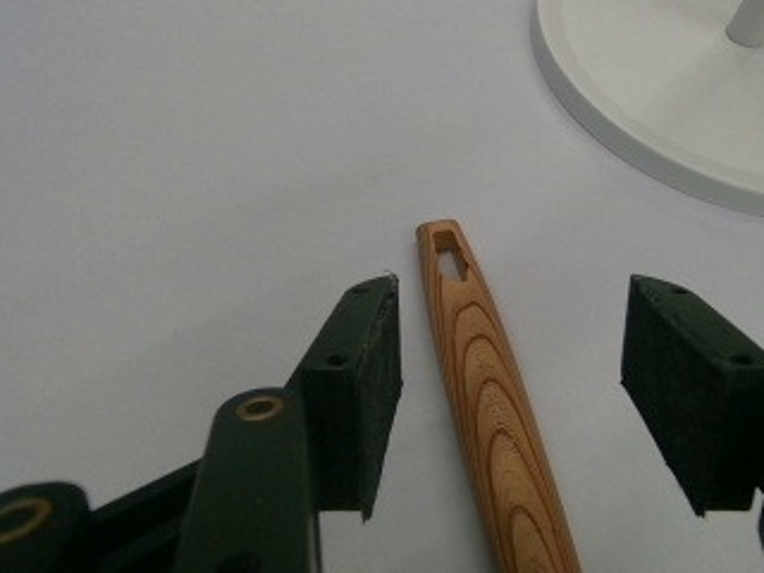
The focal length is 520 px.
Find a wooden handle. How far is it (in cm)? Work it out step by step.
Location: (495, 423)
Endpoints: (451, 412), (524, 389)
Size in pixels = √((524 - 451)² + (412 - 389)²) = 77 px
True size ≈ 2.3 cm
Distance = focal length × true size / size in pixels = 520 × 2.3 / 77 = 15.5 cm
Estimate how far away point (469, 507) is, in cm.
14.9
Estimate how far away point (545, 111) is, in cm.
23.3
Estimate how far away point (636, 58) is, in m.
0.245
